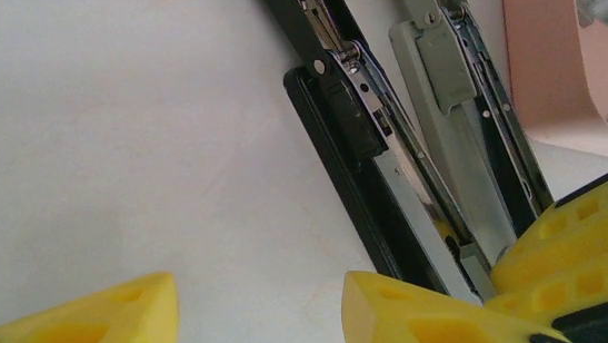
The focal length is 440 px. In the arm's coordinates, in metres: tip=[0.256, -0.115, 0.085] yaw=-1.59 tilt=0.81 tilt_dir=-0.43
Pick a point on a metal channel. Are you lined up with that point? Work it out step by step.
Metal channel: pixel (370, 100)
Spot straight below the gripper: (184, 279)
Gap right in the image: about 0.065 m
Gap up in the image: about 0.065 m
Image right, in the arm's axes = (cos(yaw), sin(yaw)) = (cos(-1.59), sin(-1.59)) = (-0.019, -1.000)
Image up, in the arm's axes = (-sin(yaw), cos(yaw)) = (1.000, -0.019)
Move = gap right * image right + gap up * image up = 0.065 * (-0.019, -1.000) + 0.065 * (1.000, -0.019) = (0.064, -0.066) m
Target = tip + move = (0.256, -0.115) + (0.064, -0.066) = (0.320, -0.181) m
Distance to move = sqrt(0.064^2 + (-0.066)^2) = 0.092 m
Lined up (within 0.02 m)? 0.092 >= 0.02, so no
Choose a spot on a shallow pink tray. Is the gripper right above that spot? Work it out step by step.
Shallow pink tray: pixel (552, 42)
Spot straight below the gripper: (184, 279)
Gap right in the image: about 0.174 m
Gap up in the image: about 0.108 m
Image right, in the arm's axes = (cos(yaw), sin(yaw)) = (cos(-1.59), sin(-1.59)) = (-0.019, -1.000)
Image up, in the arm's axes = (-sin(yaw), cos(yaw)) = (1.000, -0.019)
Move = gap right * image right + gap up * image up = 0.174 * (-0.019, -1.000) + 0.108 * (1.000, -0.019) = (0.105, -0.176) m
Target = tip + move = (0.256, -0.115) + (0.105, -0.176) = (0.361, -0.291) m
Distance to move = sqrt(0.105^2 + (-0.176)^2) = 0.205 m
Lined up (within 0.02 m)? 0.205 >= 0.02, so no
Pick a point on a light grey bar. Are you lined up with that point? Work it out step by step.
Light grey bar: pixel (441, 66)
Spot straight below the gripper: (184, 279)
Gap right in the image: about 0.112 m
Gap up in the image: about 0.091 m
Image right, in the arm's axes = (cos(yaw), sin(yaw)) = (cos(-1.59), sin(-1.59)) = (-0.019, -1.000)
Image up, in the arm's axes = (-sin(yaw), cos(yaw)) = (1.000, -0.019)
Move = gap right * image right + gap up * image up = 0.112 * (-0.019, -1.000) + 0.091 * (1.000, -0.019) = (0.089, -0.114) m
Target = tip + move = (0.256, -0.115) + (0.089, -0.114) = (0.345, -0.229) m
Distance to move = sqrt(0.089^2 + (-0.114)^2) = 0.145 m
Lined up (within 0.02 m)? 0.145 >= 0.02, so no
